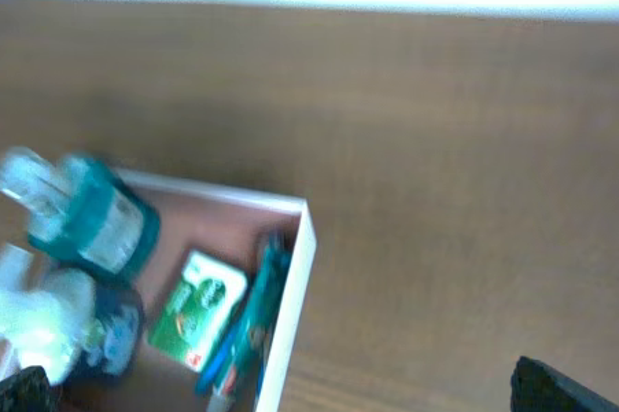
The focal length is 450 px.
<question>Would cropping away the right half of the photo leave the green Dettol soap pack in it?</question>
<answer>yes</answer>
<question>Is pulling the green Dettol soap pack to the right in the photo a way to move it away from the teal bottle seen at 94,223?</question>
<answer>yes</answer>
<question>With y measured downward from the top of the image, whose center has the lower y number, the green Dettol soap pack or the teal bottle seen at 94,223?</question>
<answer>the teal bottle</answer>
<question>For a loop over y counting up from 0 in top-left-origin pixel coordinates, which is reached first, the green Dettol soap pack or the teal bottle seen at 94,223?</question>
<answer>the teal bottle</answer>
